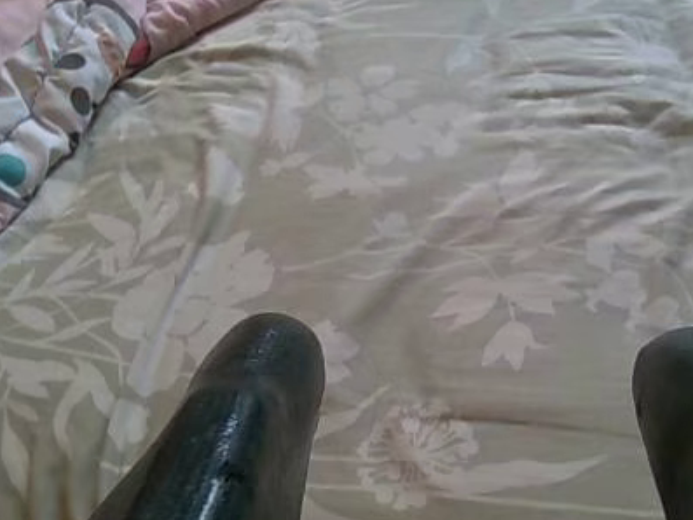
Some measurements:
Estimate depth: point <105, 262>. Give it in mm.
around 477 millimeters
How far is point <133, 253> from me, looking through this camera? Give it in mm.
around 478 millimeters
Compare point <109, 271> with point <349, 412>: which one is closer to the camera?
point <349, 412>
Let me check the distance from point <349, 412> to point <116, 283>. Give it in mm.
around 192 millimeters
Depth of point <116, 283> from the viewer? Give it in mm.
around 461 millimeters
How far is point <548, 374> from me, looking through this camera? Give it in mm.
around 338 millimeters
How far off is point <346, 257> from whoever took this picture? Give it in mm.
around 432 millimeters
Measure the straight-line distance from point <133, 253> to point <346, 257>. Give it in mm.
around 146 millimeters
